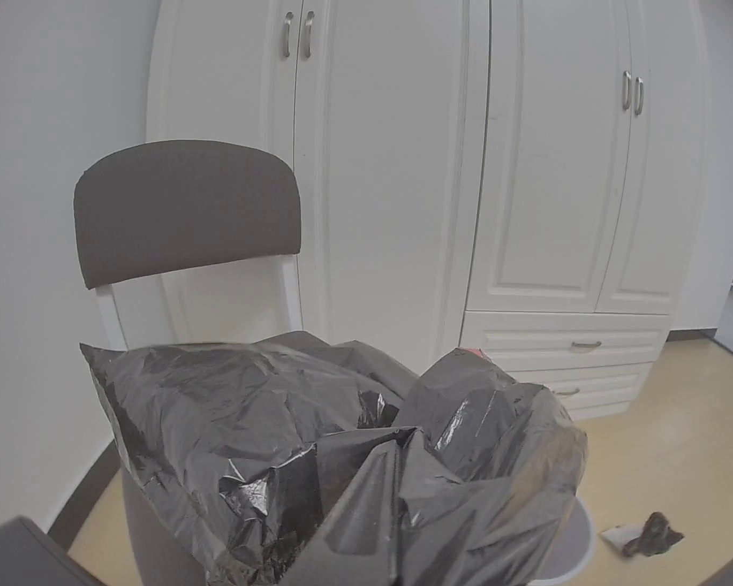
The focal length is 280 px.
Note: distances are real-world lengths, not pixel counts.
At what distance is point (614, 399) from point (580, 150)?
87.8 cm

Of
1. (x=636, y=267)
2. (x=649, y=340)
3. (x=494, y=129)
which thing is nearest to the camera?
(x=494, y=129)

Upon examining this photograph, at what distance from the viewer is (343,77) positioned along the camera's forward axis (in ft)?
1.595

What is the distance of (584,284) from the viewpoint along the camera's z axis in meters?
0.599

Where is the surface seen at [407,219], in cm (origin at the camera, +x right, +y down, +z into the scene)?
(8.5, -15.8, 58.2)

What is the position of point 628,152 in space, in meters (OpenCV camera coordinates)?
(0.642, -0.368, 0.466)

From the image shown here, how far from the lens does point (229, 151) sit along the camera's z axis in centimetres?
42.5

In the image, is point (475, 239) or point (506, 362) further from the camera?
point (506, 362)

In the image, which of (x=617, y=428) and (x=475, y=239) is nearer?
(x=475, y=239)

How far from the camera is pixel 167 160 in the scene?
363mm

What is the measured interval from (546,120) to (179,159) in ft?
2.332

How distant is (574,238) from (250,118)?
2.611ft

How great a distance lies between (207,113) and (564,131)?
0.799m

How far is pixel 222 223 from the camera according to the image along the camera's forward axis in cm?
43.7

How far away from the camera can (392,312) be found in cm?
66.1

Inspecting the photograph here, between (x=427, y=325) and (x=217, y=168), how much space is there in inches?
21.76

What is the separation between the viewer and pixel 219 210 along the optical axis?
1.404ft

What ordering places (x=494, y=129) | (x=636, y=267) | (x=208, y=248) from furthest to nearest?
(x=636, y=267)
(x=494, y=129)
(x=208, y=248)

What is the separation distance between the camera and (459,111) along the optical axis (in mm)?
493

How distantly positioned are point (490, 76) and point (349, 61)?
293 millimetres

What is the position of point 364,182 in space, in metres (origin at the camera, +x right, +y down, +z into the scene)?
(-0.006, -0.231, 0.562)

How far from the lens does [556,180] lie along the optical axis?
0.519 m
